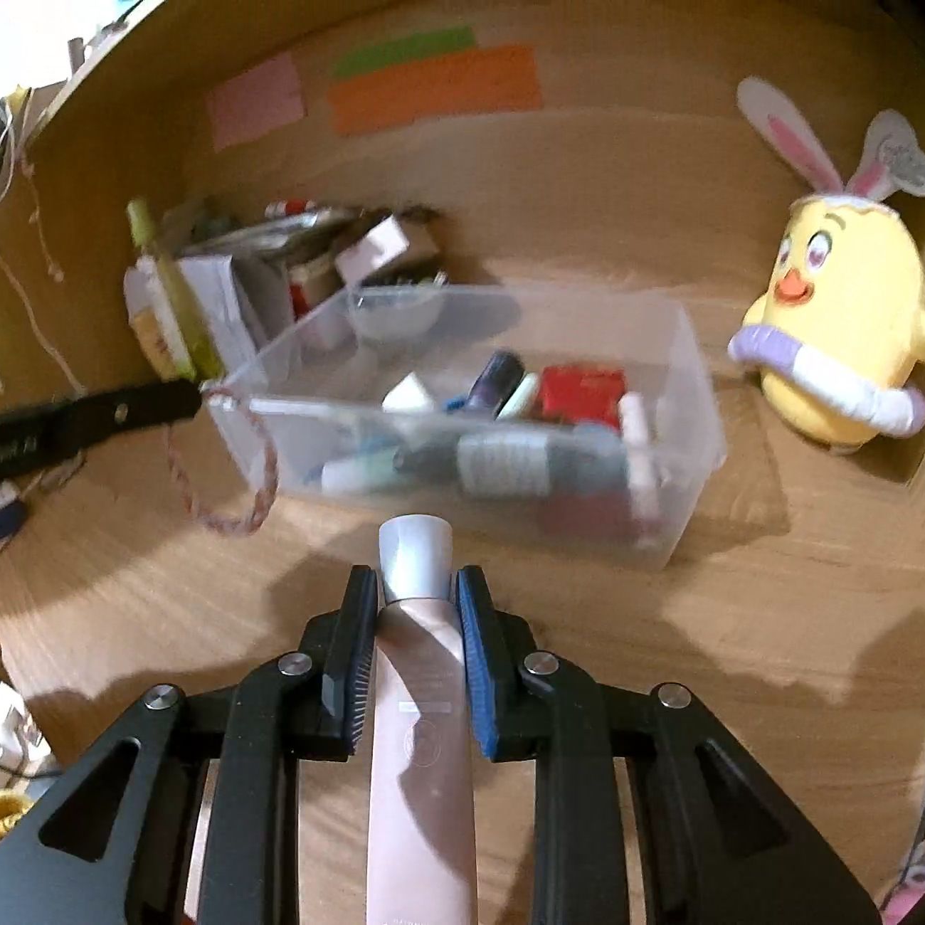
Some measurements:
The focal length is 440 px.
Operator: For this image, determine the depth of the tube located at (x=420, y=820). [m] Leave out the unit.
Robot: 0.070
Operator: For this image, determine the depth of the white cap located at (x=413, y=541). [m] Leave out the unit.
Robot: 0.119
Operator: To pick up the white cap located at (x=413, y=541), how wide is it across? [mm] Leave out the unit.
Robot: 20
